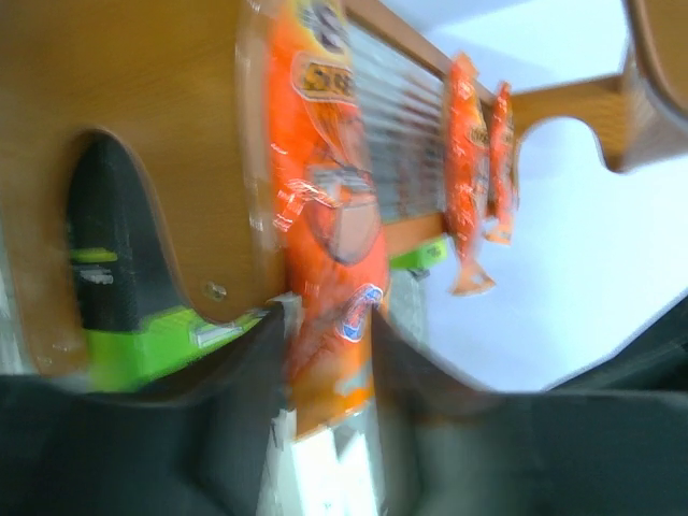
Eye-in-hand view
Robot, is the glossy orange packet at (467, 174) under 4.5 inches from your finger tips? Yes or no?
No
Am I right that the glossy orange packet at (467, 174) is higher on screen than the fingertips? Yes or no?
Yes
